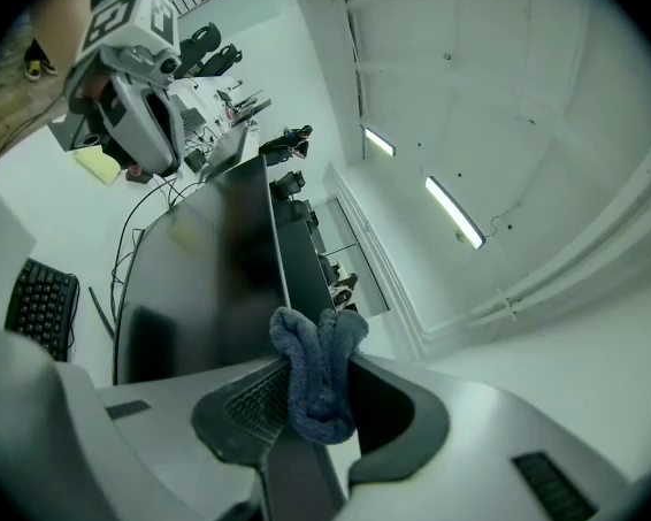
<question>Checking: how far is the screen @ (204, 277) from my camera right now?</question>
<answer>around 6.9 inches</answer>
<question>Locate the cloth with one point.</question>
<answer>(318, 375)</answer>
